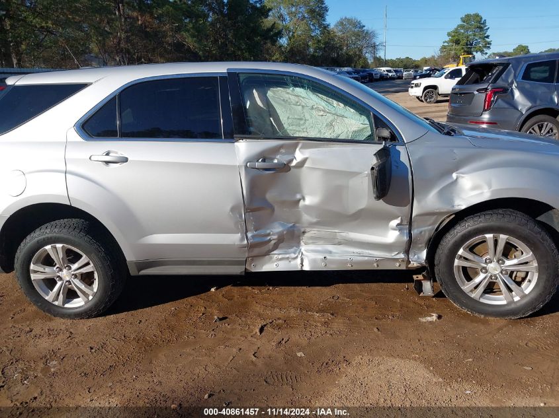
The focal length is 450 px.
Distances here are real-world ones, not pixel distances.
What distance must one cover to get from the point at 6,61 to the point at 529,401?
23.8 meters

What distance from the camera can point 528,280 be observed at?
3.20 metres

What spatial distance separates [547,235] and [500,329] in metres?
0.73

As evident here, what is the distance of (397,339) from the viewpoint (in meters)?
3.12

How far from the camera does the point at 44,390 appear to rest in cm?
273

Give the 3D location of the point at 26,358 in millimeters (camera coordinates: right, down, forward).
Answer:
(-1697, 1009, 3045)

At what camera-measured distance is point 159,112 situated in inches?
131

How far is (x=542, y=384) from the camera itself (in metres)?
2.61

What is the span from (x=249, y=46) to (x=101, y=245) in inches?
1509

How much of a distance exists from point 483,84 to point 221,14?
33038 mm

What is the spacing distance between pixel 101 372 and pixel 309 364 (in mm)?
1322

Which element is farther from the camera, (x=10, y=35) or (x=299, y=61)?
(x=299, y=61)

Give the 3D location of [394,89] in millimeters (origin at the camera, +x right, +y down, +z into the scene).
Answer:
(10236, -10648, 40312)

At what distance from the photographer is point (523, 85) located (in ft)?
24.8

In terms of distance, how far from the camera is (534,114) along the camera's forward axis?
25.1 feet

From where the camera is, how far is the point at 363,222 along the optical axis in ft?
10.7

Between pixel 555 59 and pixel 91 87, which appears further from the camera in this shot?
pixel 555 59

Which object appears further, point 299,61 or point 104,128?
point 299,61

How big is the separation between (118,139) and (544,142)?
125 inches

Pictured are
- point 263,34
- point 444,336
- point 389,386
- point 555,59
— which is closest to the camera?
point 389,386

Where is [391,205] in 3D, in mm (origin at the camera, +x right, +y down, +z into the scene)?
(787, -23, 3191)

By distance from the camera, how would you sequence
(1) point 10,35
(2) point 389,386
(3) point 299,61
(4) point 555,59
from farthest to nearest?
1. (3) point 299,61
2. (1) point 10,35
3. (4) point 555,59
4. (2) point 389,386

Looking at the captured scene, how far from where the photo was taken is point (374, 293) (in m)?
3.78
